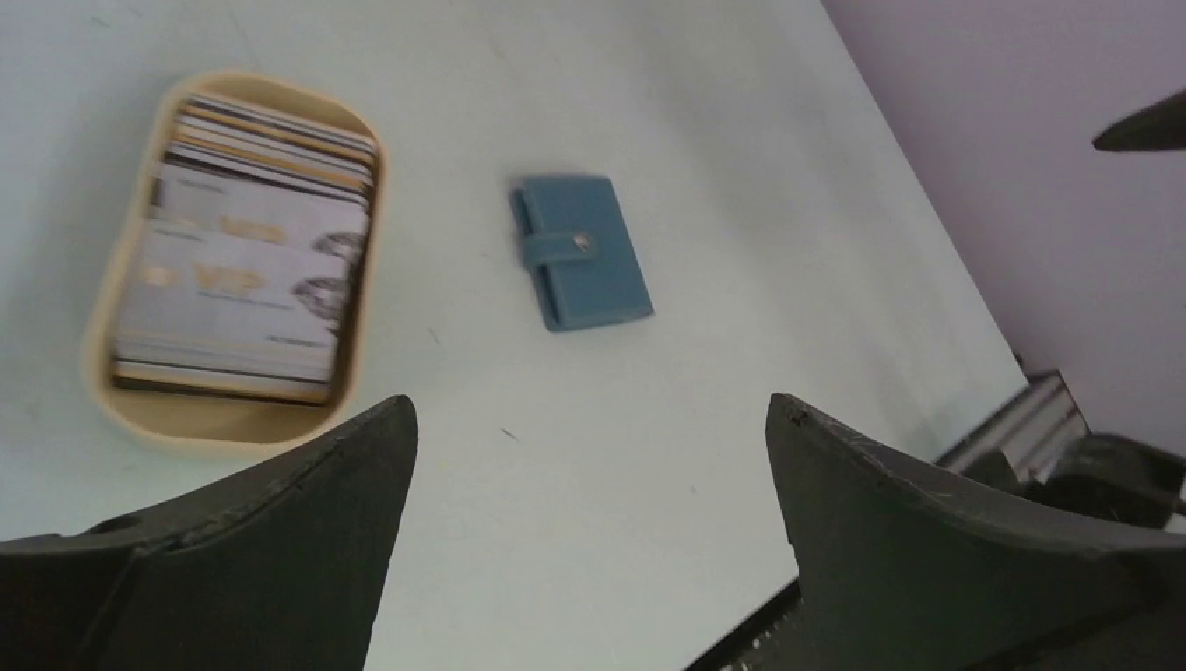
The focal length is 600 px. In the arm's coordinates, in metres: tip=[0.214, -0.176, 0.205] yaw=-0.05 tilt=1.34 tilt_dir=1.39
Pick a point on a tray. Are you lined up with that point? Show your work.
Tray: at (95, 336)
Where the gripper would land if it went straight down: (407, 511)
Error right in the image ~ -0.140 m
Error up in the image ~ 0.054 m
Image right, in the arm's axes = (cos(yaw), sin(yaw)) = (cos(-0.05), sin(-0.05)) = (0.999, -0.050)
Image up, in the arm's axes = (-sin(yaw), cos(yaw)) = (0.050, 0.999)
Move = error right * image right + error up * image up = -0.140 * (0.999, -0.050) + 0.054 * (0.050, 0.999) = (-0.137, 0.061) m
Target = tip + move = (0.214, -0.176) + (-0.137, 0.061) = (0.077, -0.115) m
Length of the move = sqrt((-0.137)**2 + 0.061**2) = 0.150 m
Lined up (within 0.02 m)? 0.150 >= 0.02, so no
